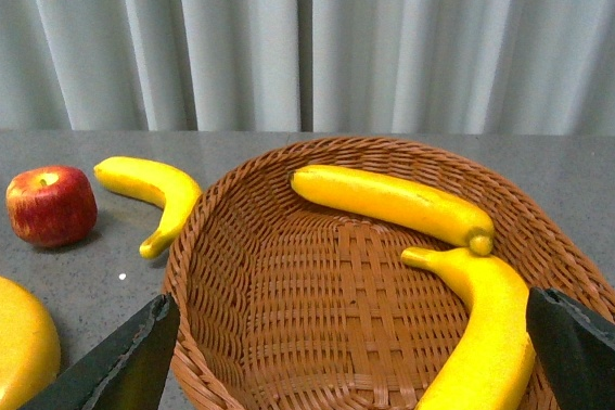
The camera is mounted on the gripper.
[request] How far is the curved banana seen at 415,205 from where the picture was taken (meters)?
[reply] 0.362 meters
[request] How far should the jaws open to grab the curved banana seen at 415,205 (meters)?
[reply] 0.037 meters
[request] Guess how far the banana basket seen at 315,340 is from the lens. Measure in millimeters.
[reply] 283 millimeters
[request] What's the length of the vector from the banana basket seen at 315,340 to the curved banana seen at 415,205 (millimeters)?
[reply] 147 millimeters
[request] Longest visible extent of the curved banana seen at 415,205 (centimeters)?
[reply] 17.9 centimeters
